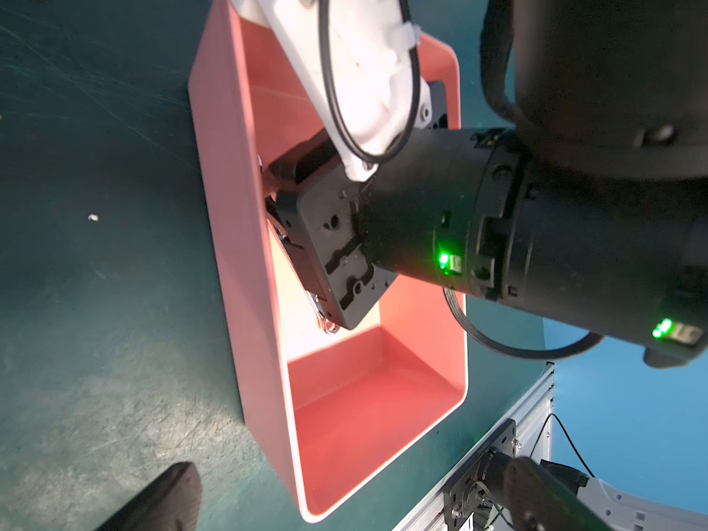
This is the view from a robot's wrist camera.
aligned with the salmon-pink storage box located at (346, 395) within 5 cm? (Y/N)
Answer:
N.
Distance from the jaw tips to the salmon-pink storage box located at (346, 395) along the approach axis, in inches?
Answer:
5.0 in.
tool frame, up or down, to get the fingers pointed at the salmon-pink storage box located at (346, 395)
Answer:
Down.
